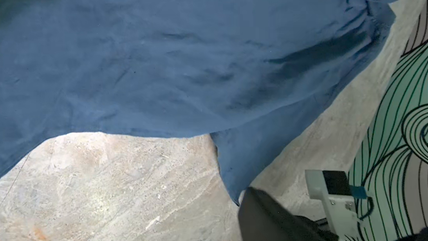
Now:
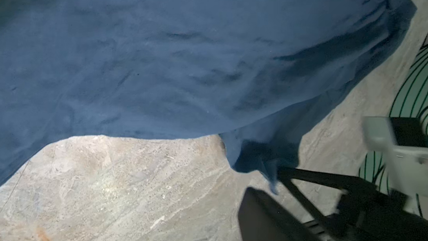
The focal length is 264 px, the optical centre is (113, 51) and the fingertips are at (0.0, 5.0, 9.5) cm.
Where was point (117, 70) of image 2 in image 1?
[114, 67]
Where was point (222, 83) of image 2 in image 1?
[215, 83]
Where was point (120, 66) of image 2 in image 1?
[117, 63]
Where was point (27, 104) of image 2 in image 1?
[29, 96]
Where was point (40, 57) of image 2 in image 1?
[43, 51]
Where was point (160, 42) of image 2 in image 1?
[156, 41]
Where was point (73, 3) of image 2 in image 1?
[75, 0]
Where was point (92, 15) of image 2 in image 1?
[92, 13]
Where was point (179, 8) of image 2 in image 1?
[174, 10]
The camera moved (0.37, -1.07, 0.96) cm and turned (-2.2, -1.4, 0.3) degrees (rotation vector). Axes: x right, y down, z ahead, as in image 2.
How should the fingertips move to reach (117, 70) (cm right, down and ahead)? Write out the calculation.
Same point in image 1: (114, 67)
Lens distortion: small
Corrected for the turn = (114, 67) rotated by (2.2, 1.4, -0.3) degrees = (121, 57)
Disparity in y = 57 - 70 = -13 px
Pixels from centre = 57 - 51 = 6 px
Depth = (focal length × move down - pixels from centre × move ahead) / disparity = (264 × (-1.07) - 6 × 0.96) / (-13) = (-282.48 - 5.76) / (-13) = -288.24 / (-13) = 22.2 cm
Right of the camera = (x - centre x) × depth / focal length = (117 - 113) × 22.2 / 264 = 0.3 cm
Down from the camera = (y - centre y) × depth / focal length = (70 - 51) × 22.2 / 264 = 1.6 cm
Offset = (right, down, depth) - fingertips = (0.3, 1.6, 22.2) - (0.0, 5.0, 9.5) = (0.3, -3.4, 12.7) cm
Between the fingers? no
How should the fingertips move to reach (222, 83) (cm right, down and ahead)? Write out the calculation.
Same point in image 1: (215, 83)
Lens distortion: small
Corrected for the turn = (215, 83) rotated by (2.2, 1.4, -0.3) degrees = (222, 72)
Disparity in y = 72 - 83 = -11 px
Pixels from centre = 72 - 51 = 21 px
Depth = (focal length × move down - pixels from centre × move ahead) / disparity = (264 × (-1.07) - 21 × 0.96) / (-11) = (-282.48 - 20.16) / (-11) = -302.64 / (-11) = 27.5 cm
Right of the camera ≈ 11.4 cm
Down from the camera ≈ 3.1 cm
Offset = (right, down, depth) - fingertips = (11.4, 3.1, 27.5) - (0.0, 5.0, 9.5) = (11.4, -1.9, 18.0) cm
Between the fingers? no
